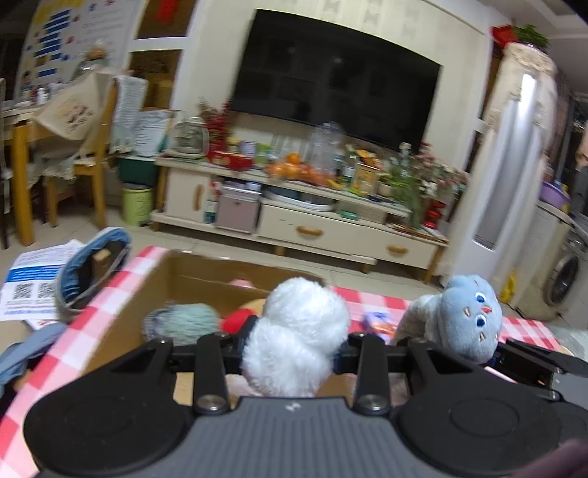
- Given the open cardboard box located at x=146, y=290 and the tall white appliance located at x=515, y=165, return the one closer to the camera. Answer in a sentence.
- I'd say the open cardboard box.
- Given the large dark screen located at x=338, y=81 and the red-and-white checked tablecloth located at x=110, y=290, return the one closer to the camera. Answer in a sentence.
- I'd say the red-and-white checked tablecloth.
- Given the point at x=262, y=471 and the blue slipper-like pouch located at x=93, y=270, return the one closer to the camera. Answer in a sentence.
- I'd say the point at x=262, y=471.
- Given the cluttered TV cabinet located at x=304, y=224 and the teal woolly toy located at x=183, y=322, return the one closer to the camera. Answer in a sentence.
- I'd say the teal woolly toy.
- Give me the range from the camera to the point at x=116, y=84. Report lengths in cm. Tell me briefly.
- Around 87.2cm.
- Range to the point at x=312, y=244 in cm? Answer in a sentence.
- The camera is 140.3cm from the point at x=312, y=244.
